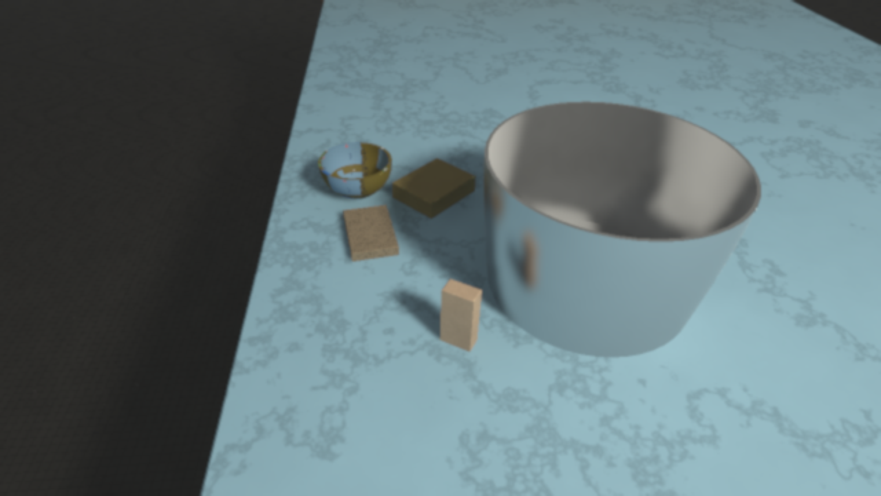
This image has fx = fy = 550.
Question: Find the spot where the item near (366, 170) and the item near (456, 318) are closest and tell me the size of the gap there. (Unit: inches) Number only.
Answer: 7.7

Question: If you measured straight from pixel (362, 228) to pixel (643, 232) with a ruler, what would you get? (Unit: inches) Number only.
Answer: 11.4

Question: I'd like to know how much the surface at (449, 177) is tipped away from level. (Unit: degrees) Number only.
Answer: 0

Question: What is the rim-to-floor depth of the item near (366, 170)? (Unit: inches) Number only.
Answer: 1.4

